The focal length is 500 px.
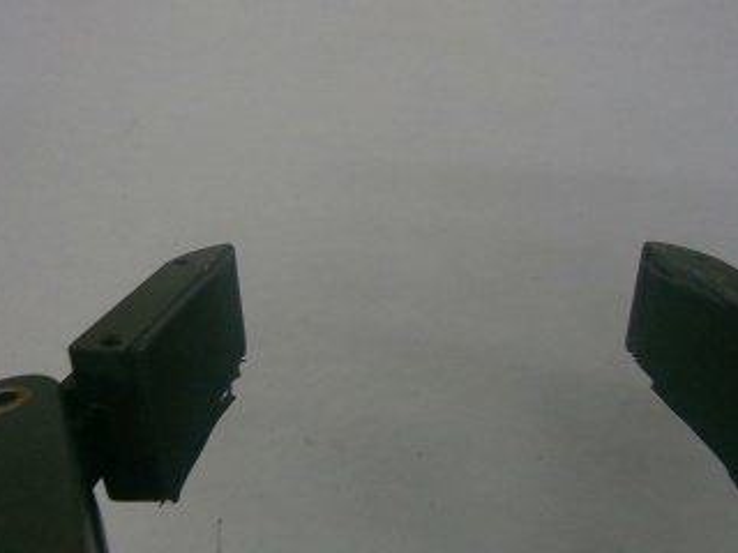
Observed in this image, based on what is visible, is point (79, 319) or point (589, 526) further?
point (79, 319)

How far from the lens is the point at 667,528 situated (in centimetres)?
10.6

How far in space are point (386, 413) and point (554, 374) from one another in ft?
0.148

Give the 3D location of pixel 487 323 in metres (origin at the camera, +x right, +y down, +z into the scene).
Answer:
(0.033, 0.013, 0.138)

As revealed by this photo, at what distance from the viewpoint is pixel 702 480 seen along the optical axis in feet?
0.360

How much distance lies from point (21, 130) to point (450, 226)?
18.3cm

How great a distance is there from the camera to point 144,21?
24.1 cm

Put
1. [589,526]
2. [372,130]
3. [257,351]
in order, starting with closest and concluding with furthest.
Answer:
[589,526] → [257,351] → [372,130]

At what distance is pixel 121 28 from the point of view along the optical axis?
0.788ft

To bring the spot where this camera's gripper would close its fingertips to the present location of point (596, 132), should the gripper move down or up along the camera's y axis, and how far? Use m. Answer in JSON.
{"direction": "up", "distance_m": 0.058}

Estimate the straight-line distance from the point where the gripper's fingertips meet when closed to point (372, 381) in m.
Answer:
0.034

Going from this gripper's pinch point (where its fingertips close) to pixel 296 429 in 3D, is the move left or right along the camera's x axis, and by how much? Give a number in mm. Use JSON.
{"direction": "left", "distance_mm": 35}

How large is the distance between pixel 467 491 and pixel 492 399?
23 millimetres

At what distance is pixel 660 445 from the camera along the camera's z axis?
115mm

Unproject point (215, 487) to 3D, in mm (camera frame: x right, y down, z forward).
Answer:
(-38, 53, 127)

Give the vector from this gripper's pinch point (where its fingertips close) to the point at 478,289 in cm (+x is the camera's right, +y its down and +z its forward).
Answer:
(1.6, -0.5, 3.2)

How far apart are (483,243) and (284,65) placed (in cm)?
12.1

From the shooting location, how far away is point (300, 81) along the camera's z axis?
20.4 cm

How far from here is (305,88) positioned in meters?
0.201

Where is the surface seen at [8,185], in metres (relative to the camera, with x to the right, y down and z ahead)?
(-0.137, -0.035, 0.198)

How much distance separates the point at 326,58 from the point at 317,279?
4.23 inches

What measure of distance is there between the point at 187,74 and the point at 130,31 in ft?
0.163

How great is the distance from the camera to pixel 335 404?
133mm

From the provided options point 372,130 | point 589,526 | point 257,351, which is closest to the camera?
point 589,526

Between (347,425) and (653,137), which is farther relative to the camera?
(653,137)

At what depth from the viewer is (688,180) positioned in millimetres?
152
